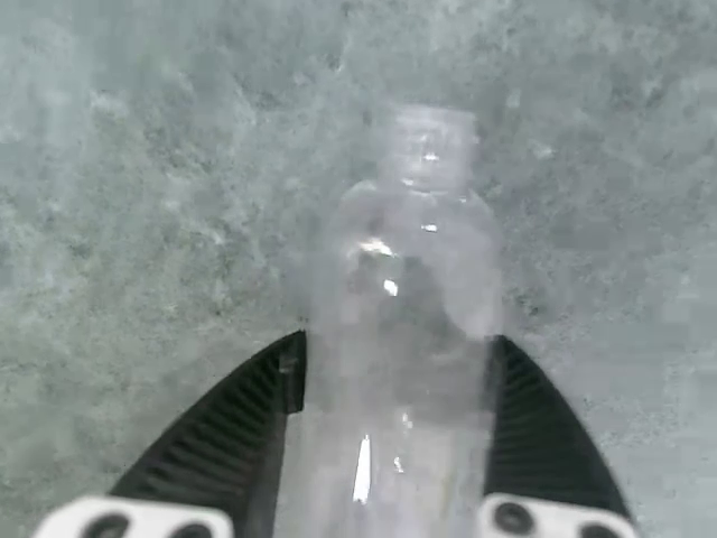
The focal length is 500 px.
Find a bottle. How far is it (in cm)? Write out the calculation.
Position in the image: (407, 307)
Edge pixels: (310, 316), (496, 334)
Apparent span = √((496 - 310)² + (334 - 316)²) = 187 px
Physical span ≈ 4.9 cm
Depth = focal length · physical span / apparent span = 500 · 4.9 / 187 = 13.1 cm
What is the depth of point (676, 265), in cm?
13.6
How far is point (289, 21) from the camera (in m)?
0.109
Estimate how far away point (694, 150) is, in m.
0.125
